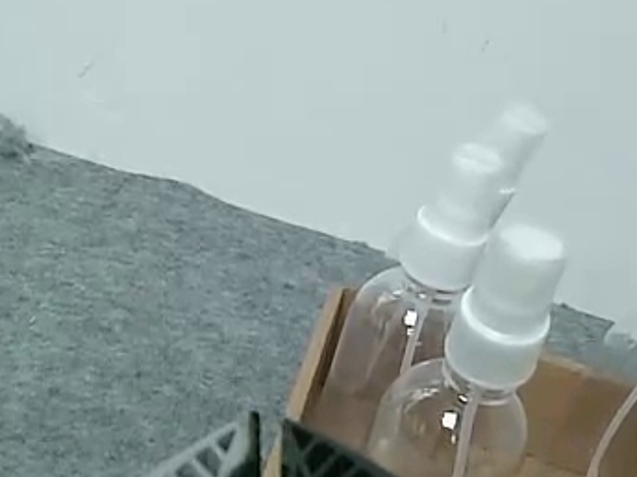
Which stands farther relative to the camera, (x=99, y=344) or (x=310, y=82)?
(x=310, y=82)

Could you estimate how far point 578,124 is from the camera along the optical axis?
1.461ft

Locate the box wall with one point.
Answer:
(312, 376)

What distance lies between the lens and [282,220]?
47.8cm

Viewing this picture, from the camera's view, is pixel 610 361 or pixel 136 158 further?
pixel 136 158

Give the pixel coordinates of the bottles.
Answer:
(484,392)

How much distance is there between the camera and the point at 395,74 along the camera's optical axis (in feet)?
1.494

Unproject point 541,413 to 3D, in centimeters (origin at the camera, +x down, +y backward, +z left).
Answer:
(7.5, -34.8, -9.5)

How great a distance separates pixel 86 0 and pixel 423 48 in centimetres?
18.4

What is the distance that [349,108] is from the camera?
469 millimetres

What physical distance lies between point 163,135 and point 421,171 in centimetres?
15.0

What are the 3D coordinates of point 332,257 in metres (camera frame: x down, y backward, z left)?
(0.011, -0.469, -0.008)

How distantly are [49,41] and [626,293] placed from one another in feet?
1.177

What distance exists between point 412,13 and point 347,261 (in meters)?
0.136

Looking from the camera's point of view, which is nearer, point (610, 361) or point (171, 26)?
point (610, 361)

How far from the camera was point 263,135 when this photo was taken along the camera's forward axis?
48.6cm

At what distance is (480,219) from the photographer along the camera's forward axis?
248mm

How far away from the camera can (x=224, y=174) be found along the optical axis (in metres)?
0.499

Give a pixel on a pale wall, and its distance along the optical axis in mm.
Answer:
(328, 6), 446 mm

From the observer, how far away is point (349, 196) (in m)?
0.491
